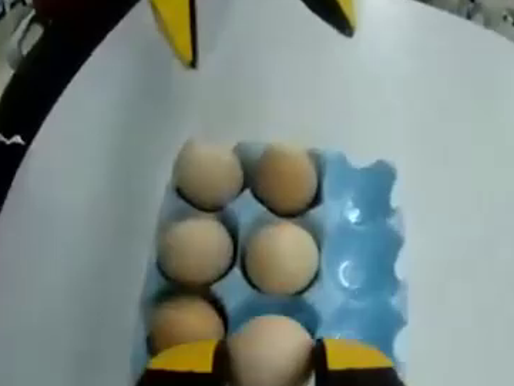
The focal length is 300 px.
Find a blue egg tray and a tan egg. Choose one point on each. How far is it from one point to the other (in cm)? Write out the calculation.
Blue egg tray: at (349, 315), depth ≈ 15.1 cm
Tan egg: at (195, 247), depth ≈ 14.4 cm
Gap in the image plane ≈ 8.9 cm
Depth gap = 15.1 - 14.4 = 0.7 cm
Total distance = √(gap in the image plane² + depth gap²) = √(8.9² + 0.7²) = 8.9 cm
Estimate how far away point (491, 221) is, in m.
0.203
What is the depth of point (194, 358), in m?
0.088
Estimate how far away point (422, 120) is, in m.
0.247
